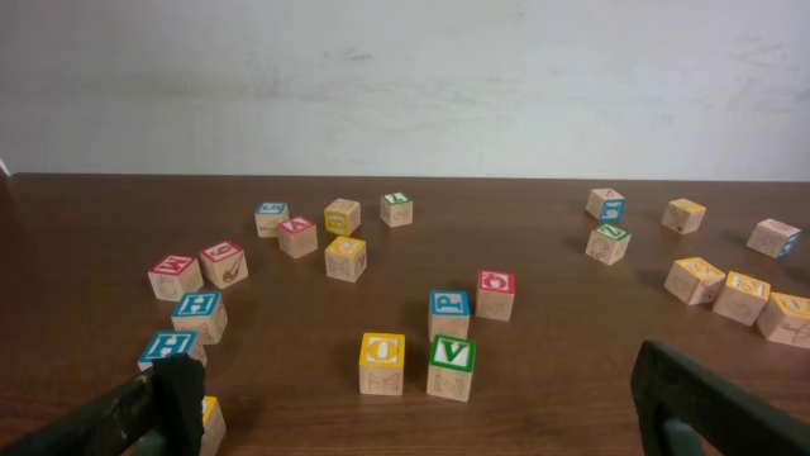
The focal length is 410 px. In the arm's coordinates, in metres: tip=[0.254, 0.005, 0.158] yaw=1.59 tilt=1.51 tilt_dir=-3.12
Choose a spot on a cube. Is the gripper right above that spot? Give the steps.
Cube: pixel (451, 365)
Going straight down, the gripper lands: below the image
Error right in the image ≈ 0.035 m
Error up in the image ≈ 0.128 m
Image right, in the arm's axes = (cos(yaw), sin(yaw)) = (cos(1.59), sin(1.59)) = (-0.019, 1.000)
Image up, in the arm's axes = (-sin(yaw), cos(yaw)) = (-1.000, -0.019)
Move = error right × image right + error up × image up = 0.035 × (-0.019, 1.000) + 0.128 × (-1.000, -0.019) = (-0.129, 0.033) m
Target = tip + move = (0.254, 0.005) + (-0.129, 0.033) = (0.125, 0.038) m
Length of the move = √((-0.129)² + 0.033²) = 0.133 m
Lined up (within 0.02 m)? 0.133 ≥ 0.02, so no
